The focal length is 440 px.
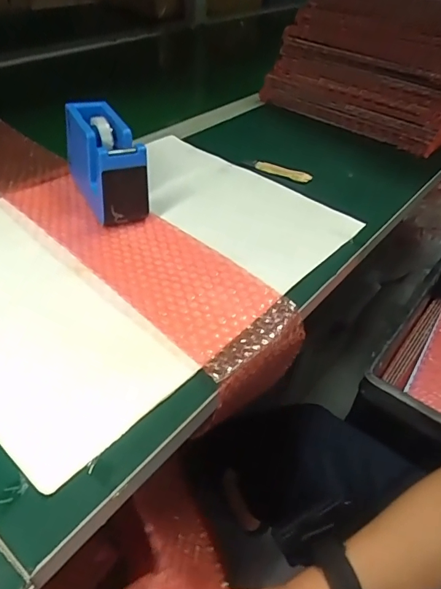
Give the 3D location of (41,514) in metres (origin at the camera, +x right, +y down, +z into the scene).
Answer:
(-0.097, 0.119, 0.238)

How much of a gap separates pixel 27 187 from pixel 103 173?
0.141 metres

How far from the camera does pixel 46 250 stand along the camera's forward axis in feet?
1.328

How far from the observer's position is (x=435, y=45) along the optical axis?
52.7cm

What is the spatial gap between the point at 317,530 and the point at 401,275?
124.9 centimetres

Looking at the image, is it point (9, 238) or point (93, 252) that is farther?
point (9, 238)

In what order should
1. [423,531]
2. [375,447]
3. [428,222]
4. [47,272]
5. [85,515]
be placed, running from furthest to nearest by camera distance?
[428,222], [375,447], [47,272], [423,531], [85,515]

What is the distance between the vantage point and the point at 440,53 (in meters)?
0.528

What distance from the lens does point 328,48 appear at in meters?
0.630

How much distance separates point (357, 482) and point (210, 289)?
32.3 centimetres

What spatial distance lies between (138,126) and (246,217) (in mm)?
802

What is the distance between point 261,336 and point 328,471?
29.1cm

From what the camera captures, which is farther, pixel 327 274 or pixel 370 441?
pixel 370 441

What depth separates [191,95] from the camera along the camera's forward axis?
3.746 ft

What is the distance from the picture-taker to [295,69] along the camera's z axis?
0.693m

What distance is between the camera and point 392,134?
0.627 meters

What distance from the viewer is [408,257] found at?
1.444m

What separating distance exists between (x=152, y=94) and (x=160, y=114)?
0.061m

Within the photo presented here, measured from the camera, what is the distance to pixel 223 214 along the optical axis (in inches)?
22.80

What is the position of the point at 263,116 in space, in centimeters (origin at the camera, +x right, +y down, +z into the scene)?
(6.8, -28.5, 70.9)

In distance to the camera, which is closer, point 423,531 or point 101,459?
point 101,459

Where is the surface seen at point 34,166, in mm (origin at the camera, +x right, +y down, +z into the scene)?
(-223, -153, 528)

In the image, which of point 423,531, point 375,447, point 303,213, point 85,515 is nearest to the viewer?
point 85,515
